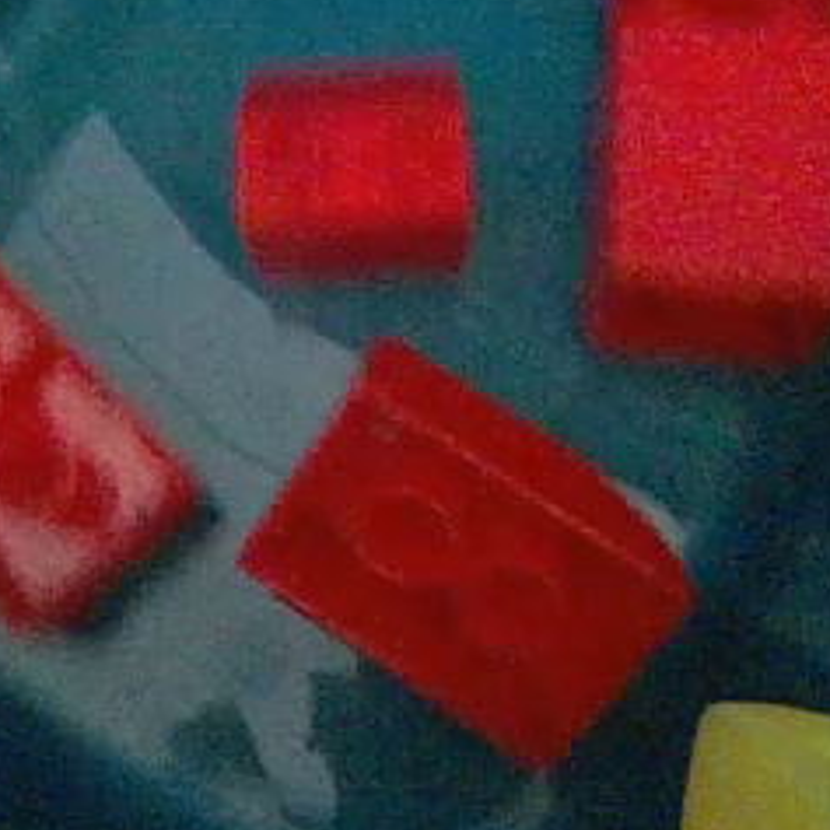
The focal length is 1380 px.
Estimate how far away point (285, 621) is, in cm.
19.9
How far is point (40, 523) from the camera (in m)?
0.187
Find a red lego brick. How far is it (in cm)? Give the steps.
Pixel: (439, 530)
Opposite edges: (315, 447), (635, 667)
Size in the image = sqrt((635 - 315)^2 + (667 - 447)^2) = 388 px
True size: about 4.6 cm
Depth = focal length * true size / size in the image = 1380 * 4.6 / 388 = 16.4 cm
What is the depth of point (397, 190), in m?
0.190
